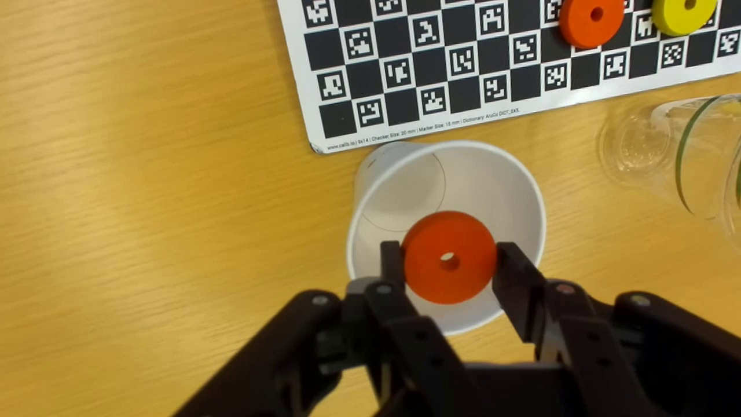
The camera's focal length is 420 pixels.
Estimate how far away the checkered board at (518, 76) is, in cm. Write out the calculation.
Real size ≈ 27.7 cm
Endpoints: (294, 76), (714, 76)
Size in the image = 714 − 294 = 420 px
Depth = focal length × real size ÷ size in the image = 420 × 27.7 ÷ 420 = 27.7 cm
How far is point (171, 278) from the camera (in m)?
0.283
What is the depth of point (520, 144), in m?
0.288
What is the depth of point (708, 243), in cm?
33.6
